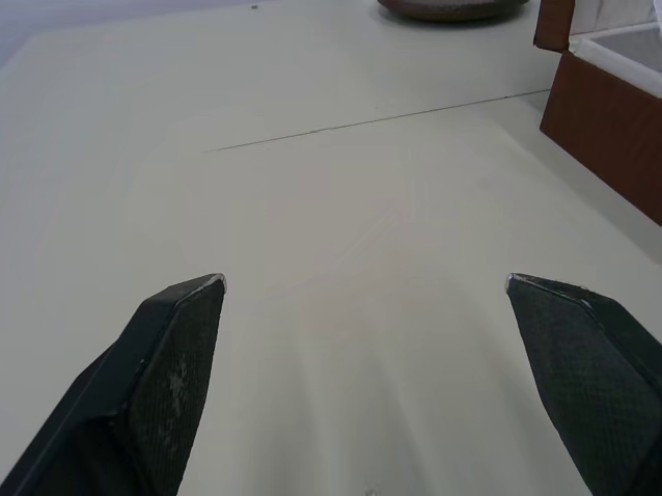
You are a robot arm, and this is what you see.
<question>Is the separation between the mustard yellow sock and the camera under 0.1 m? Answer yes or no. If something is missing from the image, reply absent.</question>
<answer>absent</answer>
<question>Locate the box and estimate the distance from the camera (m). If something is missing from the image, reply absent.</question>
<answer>(x=606, y=124), 0.220 m</answer>
